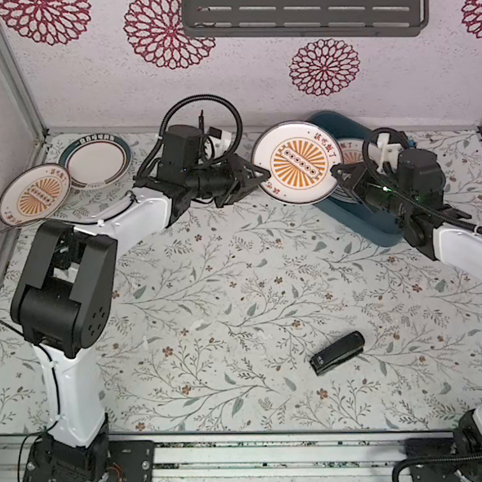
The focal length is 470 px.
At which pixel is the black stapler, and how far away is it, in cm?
(352, 345), 84.8 cm
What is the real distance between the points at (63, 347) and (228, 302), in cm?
44.1
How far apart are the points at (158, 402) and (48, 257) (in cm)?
42.2
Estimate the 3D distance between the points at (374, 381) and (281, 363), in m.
0.166
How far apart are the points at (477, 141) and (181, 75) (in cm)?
78.8
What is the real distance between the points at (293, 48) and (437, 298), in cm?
63.3
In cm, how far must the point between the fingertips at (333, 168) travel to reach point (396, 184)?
17.4
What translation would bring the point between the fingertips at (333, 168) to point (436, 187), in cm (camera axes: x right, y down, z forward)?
11.9, 3.2, -19.4
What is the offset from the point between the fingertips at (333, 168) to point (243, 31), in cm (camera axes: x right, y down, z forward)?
-17.5, -27.4, 2.8
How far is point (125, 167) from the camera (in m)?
1.147
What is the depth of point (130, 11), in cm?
102.9
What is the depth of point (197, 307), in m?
0.935
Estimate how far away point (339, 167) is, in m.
0.904
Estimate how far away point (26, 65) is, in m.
1.127
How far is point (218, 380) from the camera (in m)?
0.845
